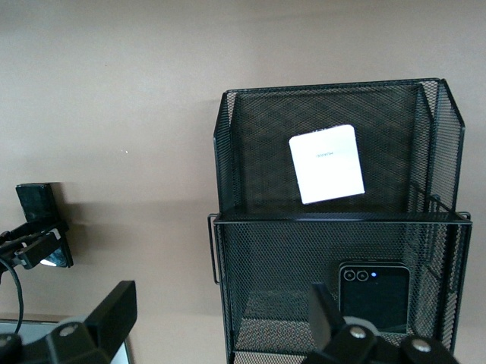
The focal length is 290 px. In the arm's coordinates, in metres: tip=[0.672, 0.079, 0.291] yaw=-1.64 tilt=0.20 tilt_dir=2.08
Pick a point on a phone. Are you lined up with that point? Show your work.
Phone: pixel (373, 287)
Spot straight below the gripper: (267, 179)
Error right in the image ~ 0.124 m
Error up in the image ~ -0.085 m
Image right, in the arm's axes = (cos(yaw), sin(yaw)) = (cos(-1.64), sin(-1.64)) = (-0.069, -0.998)
Image up, in the arm's axes = (-sin(yaw), cos(yaw)) = (0.998, -0.069)
Move = error right * image right + error up * image up = 0.124 * (-0.069, -0.998) + (-0.085) * (0.998, -0.069) = (-0.093, -0.118) m
Target = tip + move = (0.672, 0.079) + (-0.093, -0.118) = (0.579, -0.039) m
Length of the move = sqrt((-0.093)**2 + (-0.118)**2) = 0.150 m
Lined up (within 0.02 m)? 0.150 >= 0.02, so no
